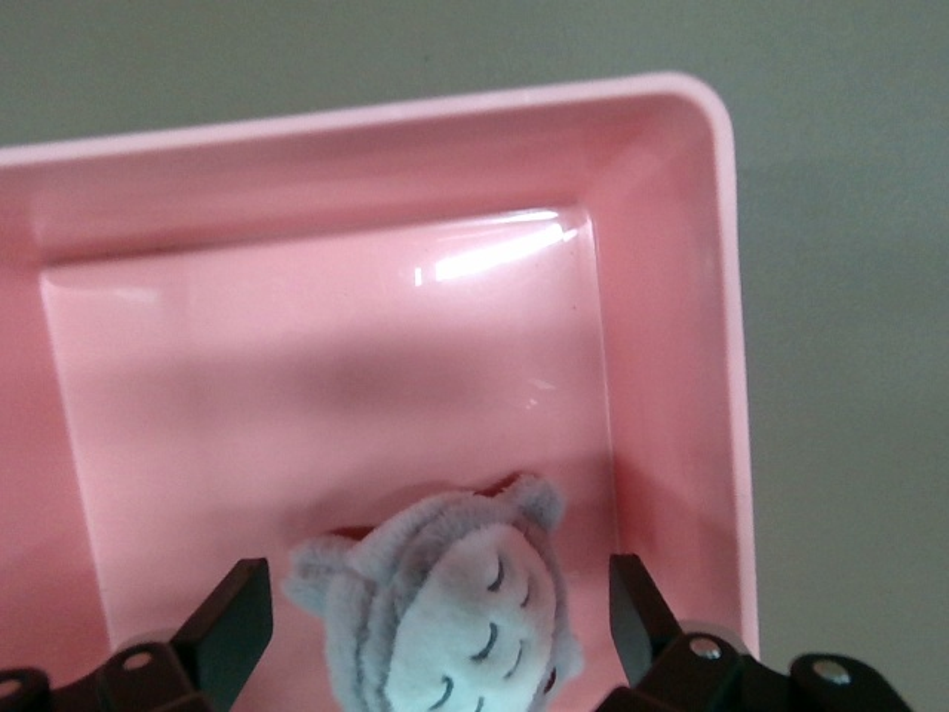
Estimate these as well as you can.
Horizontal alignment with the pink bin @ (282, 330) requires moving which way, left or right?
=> left
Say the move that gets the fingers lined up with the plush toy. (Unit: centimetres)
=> 0.0 right / 1.4 down
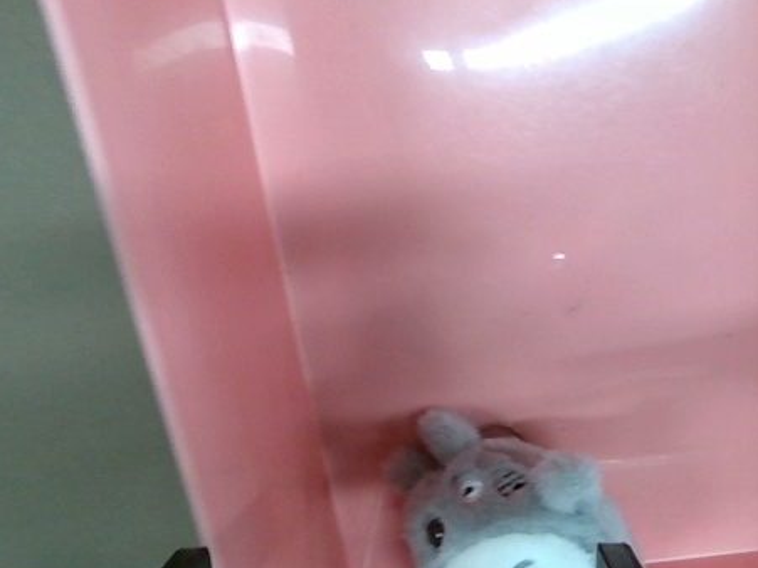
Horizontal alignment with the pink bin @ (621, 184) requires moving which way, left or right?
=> right
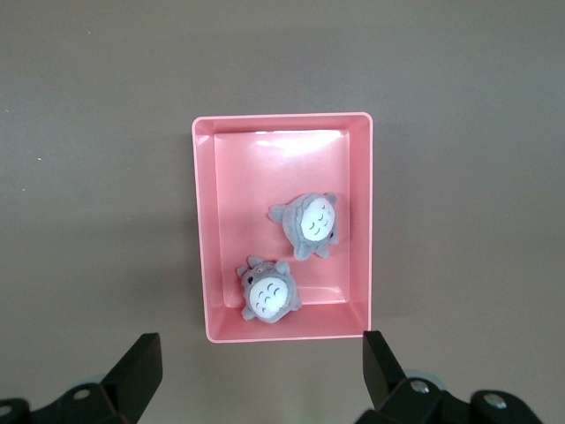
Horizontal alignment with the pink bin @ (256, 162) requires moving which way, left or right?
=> left
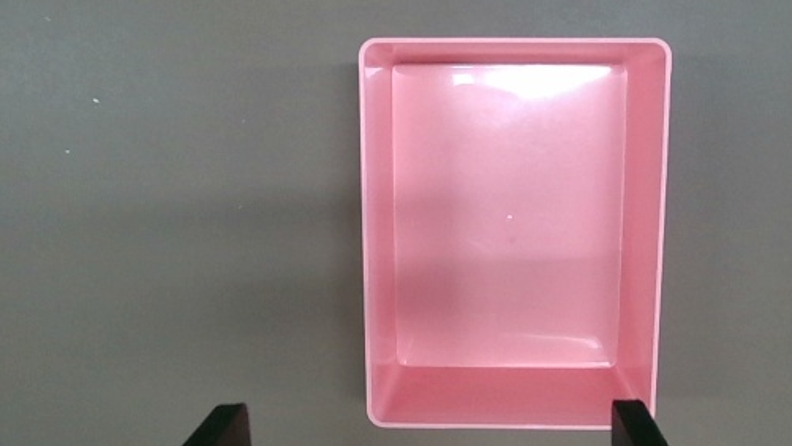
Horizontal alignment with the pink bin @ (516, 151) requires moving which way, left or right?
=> right
